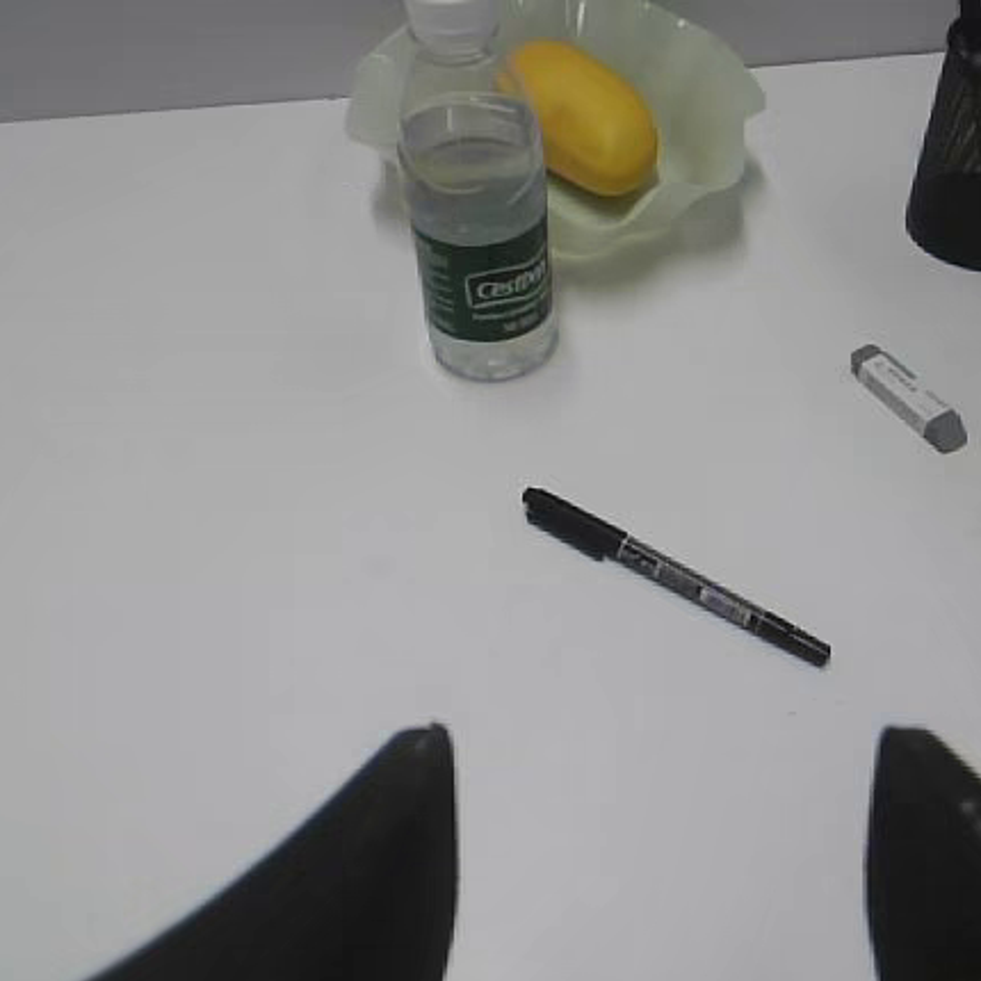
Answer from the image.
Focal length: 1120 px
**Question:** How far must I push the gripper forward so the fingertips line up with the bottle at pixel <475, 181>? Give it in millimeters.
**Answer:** 354 mm

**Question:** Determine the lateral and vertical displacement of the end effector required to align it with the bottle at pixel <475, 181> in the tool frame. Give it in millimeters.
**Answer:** left 67 mm, then up 34 mm

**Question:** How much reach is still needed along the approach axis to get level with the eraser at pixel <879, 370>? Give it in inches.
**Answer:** 15.7 in

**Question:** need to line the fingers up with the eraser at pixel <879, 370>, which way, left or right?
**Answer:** right

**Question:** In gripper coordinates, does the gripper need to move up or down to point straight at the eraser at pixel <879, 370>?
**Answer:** down

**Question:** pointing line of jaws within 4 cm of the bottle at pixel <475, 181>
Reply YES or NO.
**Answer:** NO

